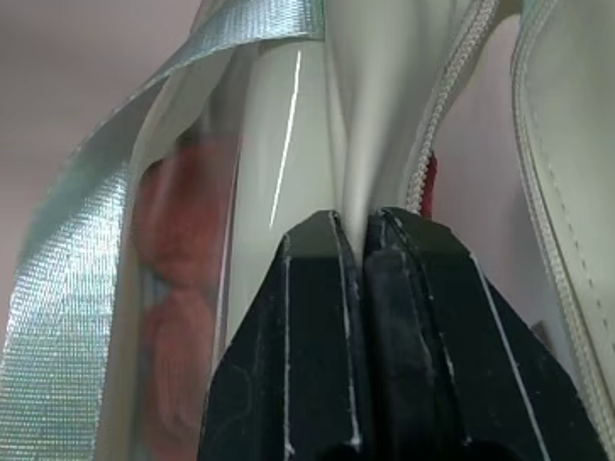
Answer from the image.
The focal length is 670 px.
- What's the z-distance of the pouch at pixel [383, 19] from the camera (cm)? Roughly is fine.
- ~11 cm
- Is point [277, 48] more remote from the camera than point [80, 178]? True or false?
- false
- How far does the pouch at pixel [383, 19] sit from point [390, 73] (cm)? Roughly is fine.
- ~1 cm
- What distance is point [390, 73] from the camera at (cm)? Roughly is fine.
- ~10 cm
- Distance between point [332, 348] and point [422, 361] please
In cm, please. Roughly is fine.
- ~1 cm
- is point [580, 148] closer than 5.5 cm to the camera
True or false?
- false
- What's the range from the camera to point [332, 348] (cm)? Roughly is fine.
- ~7 cm
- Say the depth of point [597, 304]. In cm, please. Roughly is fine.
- ~10 cm
